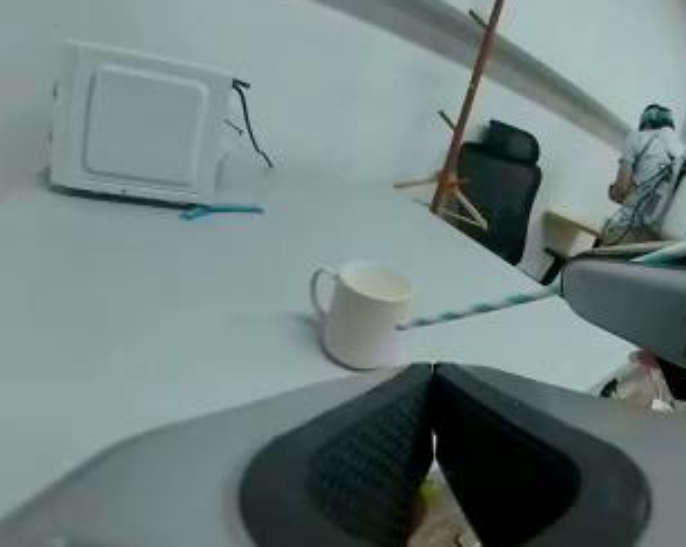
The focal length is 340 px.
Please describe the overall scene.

The photo shows a light-coloured tabletop with a white mug and a white box-shaped object on it, with dark gripper jaws in the foreground. Behind the table are a wooden stand with pegs and a black office chair against a pale wall. A person in light clothing is visible in the background on the right.

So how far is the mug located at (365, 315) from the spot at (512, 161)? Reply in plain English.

As the crow flies, the mug located at (365, 315) to the spot at (512, 161) is 56.6 in.

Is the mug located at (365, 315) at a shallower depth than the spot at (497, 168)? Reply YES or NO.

YES.

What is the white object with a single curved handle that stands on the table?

It is a mug.

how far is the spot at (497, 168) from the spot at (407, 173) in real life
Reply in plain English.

The 3D distance between the spot at (407, 173) and the spot at (497, 168) comes to 17.7 in.

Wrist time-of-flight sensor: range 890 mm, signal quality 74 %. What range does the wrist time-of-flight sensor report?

The wrist time-of-flight sensor reports a range of 890 mm.

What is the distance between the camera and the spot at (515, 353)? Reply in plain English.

The spot at (515, 353) sits 16.5 in from the camera.

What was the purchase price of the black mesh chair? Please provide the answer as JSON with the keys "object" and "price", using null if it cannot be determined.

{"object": "black mesh chair", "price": null, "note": "The price cannot be determined from the photo."}

